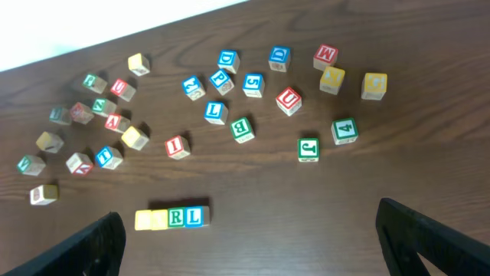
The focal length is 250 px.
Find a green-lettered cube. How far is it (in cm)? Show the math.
Pixel: (344, 129)
Edges: (332, 133), (356, 129)
Span in the image = √((356 - 332)² + (133 - 129)²) = 24 px
Real span ≈ 3.4 cm
Distance = focal length · real span / span in the image = 250 · 3.4 / 24 = 35.4 cm
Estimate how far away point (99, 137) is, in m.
0.516
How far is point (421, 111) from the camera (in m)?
0.373
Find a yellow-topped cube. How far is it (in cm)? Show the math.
Pixel: (332, 77)
Edges: (327, 92), (335, 67)
Span in the image = √((335 - 327)² + (92 - 67)²) = 26 px
Real span ≈ 4.0 cm
Distance = focal length · real span / span in the image = 250 · 4.0 / 26 = 38.5 cm
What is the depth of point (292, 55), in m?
0.454
